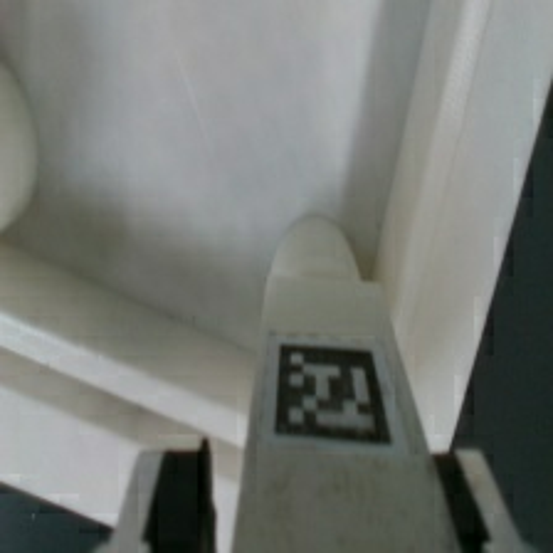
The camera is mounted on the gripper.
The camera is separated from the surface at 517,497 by 16.1 cm.
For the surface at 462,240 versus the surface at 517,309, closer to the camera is the surface at 462,240.
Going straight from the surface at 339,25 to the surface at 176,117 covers 5.5 cm.
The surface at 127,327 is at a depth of 12.7 cm.
